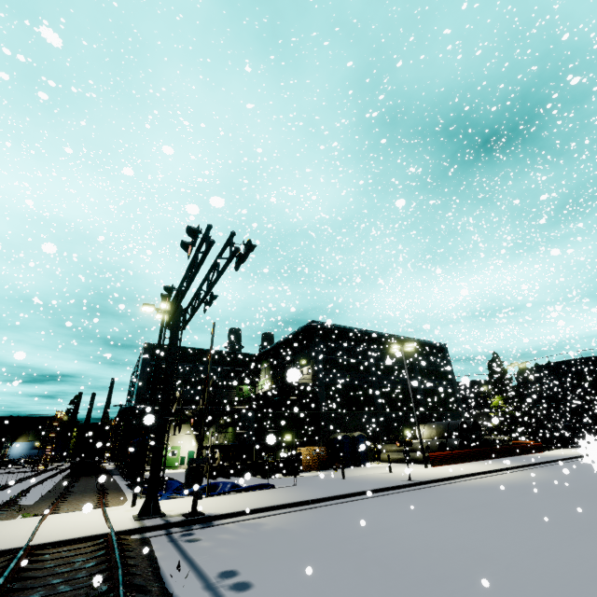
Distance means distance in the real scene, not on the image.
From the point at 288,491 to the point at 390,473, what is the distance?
9.09m

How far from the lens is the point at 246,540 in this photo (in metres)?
9.04

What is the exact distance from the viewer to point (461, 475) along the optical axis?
61.1ft

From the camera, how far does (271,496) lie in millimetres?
14445

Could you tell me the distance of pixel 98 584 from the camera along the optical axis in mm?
5980

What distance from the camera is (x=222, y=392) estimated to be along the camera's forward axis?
1663 inches

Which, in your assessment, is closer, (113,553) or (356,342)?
(113,553)

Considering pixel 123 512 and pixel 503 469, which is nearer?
pixel 123 512

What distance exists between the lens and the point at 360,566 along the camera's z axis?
6.83 metres

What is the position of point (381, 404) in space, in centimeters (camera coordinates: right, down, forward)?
(991, 1257, 3544)

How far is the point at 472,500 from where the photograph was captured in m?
12.9

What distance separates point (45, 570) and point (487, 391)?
6460 centimetres

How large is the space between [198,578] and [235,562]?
1.12 m

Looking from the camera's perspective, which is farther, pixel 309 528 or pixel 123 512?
pixel 123 512

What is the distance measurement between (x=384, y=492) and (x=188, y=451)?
2984 centimetres

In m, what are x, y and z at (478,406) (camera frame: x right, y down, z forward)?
(36.24, 21.75, 60.25)

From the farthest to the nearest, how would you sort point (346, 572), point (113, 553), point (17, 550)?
point (17, 550) → point (113, 553) → point (346, 572)

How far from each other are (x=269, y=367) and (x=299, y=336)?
1141 centimetres

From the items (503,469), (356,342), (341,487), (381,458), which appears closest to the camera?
(341,487)

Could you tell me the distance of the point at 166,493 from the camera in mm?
16062

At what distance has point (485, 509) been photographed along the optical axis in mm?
11234

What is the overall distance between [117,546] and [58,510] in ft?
31.2

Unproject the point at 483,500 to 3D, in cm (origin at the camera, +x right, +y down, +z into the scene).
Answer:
(793, 865, 1278)
